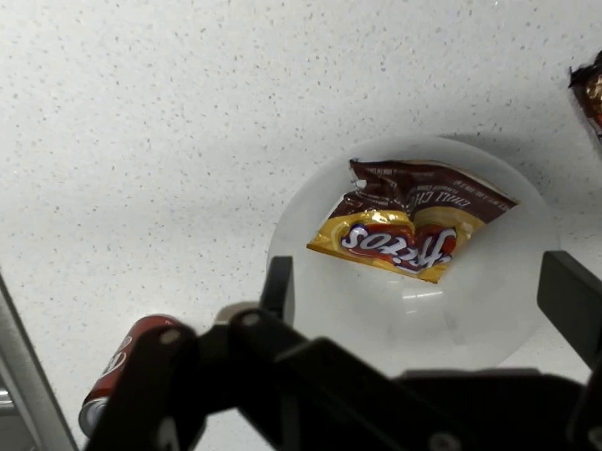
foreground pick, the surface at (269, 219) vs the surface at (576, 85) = surface at (576, 85)
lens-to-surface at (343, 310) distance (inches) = 16.3
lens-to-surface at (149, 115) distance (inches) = 14.3
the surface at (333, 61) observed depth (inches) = 13.3
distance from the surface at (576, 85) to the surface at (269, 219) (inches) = 10.2
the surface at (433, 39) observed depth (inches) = 12.8
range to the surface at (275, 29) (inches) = 13.0
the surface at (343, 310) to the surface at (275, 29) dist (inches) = 9.5
